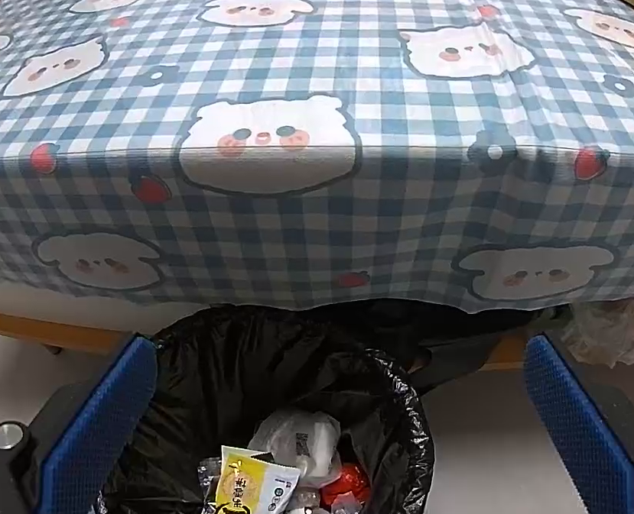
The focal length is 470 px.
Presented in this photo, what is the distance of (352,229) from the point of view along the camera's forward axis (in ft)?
0.966

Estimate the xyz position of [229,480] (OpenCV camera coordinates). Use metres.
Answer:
(-0.097, 0.246, 0.470)

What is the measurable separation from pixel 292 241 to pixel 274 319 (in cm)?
13.4

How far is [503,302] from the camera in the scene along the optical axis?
1.167ft

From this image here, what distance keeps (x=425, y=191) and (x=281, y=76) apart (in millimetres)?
122

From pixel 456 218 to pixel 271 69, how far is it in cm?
15.9

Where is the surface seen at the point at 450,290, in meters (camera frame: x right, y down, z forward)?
(0.104, 0.027, 0.357)

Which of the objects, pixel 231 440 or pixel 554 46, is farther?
pixel 231 440

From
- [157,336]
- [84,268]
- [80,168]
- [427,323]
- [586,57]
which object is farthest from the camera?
[427,323]

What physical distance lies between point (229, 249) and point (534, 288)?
0.229m

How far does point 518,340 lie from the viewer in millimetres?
468

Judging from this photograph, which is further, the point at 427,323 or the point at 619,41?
the point at 427,323

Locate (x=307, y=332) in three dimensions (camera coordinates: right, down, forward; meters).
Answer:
(-0.009, 0.068, 0.422)

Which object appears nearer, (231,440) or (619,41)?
(619,41)

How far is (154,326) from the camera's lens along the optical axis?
0.480 metres

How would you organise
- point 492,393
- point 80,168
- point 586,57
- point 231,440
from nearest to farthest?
point 80,168, point 586,57, point 231,440, point 492,393

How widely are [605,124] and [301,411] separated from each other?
1.375 ft

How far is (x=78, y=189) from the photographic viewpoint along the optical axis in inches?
11.10

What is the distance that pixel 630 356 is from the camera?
1.383 feet

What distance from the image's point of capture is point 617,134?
24.2cm

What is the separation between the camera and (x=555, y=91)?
0.271 meters

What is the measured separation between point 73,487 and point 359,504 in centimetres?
45.7

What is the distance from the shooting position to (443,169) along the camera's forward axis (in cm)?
25.1
